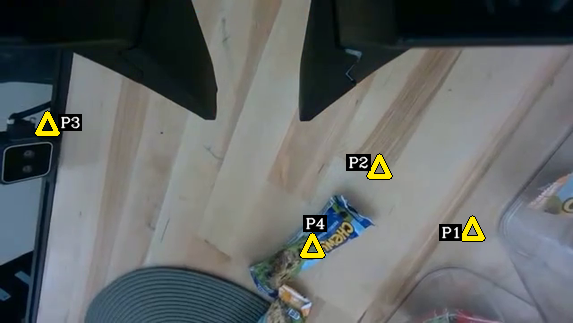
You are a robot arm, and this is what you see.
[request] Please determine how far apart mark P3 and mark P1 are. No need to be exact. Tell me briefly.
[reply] Best guess: 0.42 m.
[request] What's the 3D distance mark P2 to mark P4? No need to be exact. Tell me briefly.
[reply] Around 0.09 m.
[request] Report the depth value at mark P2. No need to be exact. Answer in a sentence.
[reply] The camera is 0.23 m from mark P2.
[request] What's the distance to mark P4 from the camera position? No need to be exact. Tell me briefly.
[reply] Depth: 0.24 m.
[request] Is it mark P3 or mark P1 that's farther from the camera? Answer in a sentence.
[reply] That's mark P3.
